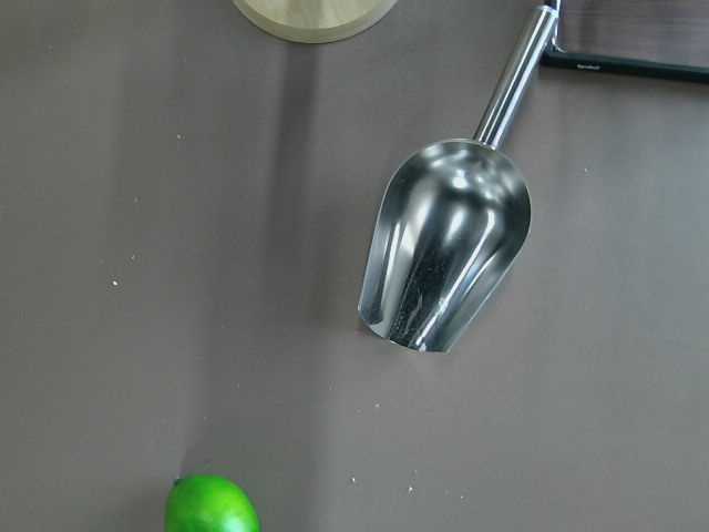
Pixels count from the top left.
The distance from the camera to the spot at column 685, row 85 is 14.7 inches.
The camera's distance to the steel scoop at column 449, row 251 comes out to 13.6 inches.
Measured from the camera, the spot at column 154, row 51 is 15.2 inches away.
The picture puts the spot at column 106, row 237 at a depth of 15.0 inches.
The 3D distance between the spot at column 106, row 237 and the steel scoop at column 449, row 251 comes to 9.9 inches.
Seen from the camera, the spot at column 681, row 394 lies at a depth of 14.2 inches.
